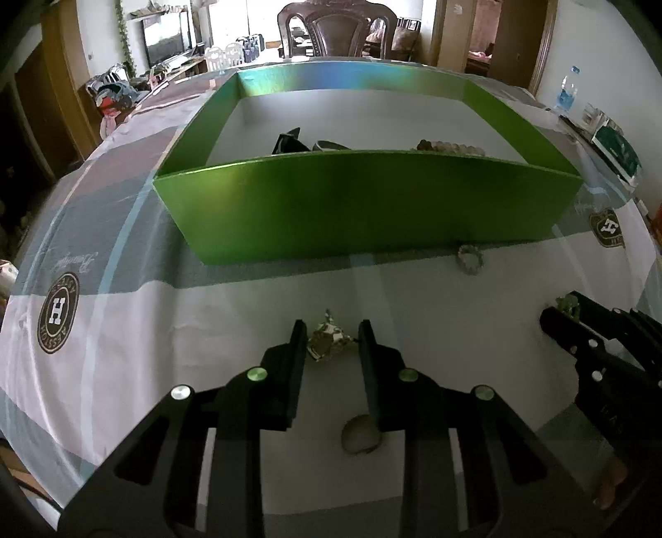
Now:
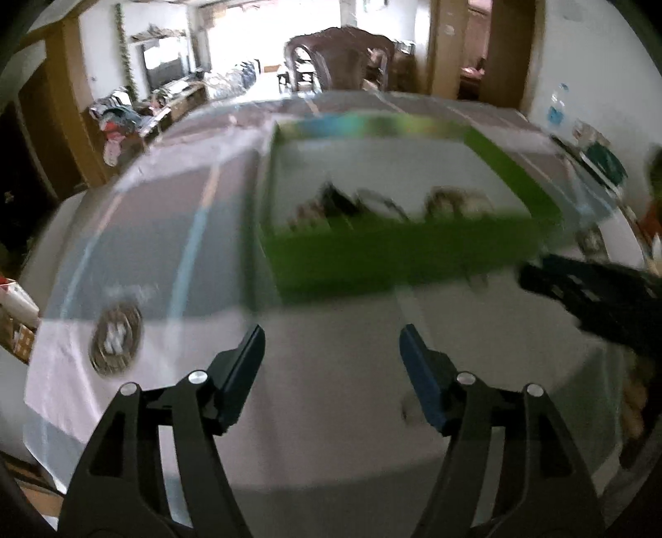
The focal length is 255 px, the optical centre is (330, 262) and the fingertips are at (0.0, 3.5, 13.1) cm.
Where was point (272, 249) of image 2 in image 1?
[175, 195]
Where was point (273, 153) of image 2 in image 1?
[220, 100]
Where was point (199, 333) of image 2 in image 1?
[120, 307]
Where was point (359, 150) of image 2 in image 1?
[334, 102]
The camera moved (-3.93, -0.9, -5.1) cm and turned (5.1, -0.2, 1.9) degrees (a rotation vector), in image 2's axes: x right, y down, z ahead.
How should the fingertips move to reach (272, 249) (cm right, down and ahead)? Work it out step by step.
Match in image 1: (175, 195)
Lens distortion: too large to triangulate
Depth by eye ≈ 15.4 cm
Right of the camera = (x − centre x) × depth ÷ focal length = (272 − 330) × 15.4 ÷ 255 = -3.5 cm
Down from the camera = (y − centre y) × depth ÷ focal length = (249 − 262) × 15.4 ÷ 255 = -0.8 cm
Offset = (right, down, depth) − fingertips = (-3.5, -0.8, 15.4) − (0.0, 3.5, 13.1) = (-3.5, -4.3, 2.3) cm
If I closed now, would that point be between the fingertips? no
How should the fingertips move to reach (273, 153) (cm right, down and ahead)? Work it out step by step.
Match in image 1: (220, 100)
Lens distortion: too large to triangulate
Depth by eye ≈ 24.2 cm
Right of the camera ≈ -5.9 cm
Down from the camera ≈ -11.2 cm
Offset = (right, down, depth) − fingertips = (-5.9, -11.2, 24.2) − (0.0, 3.5, 13.1) = (-5.9, -14.7, 11.1) cm
If I closed now, would that point be between the fingertips? no
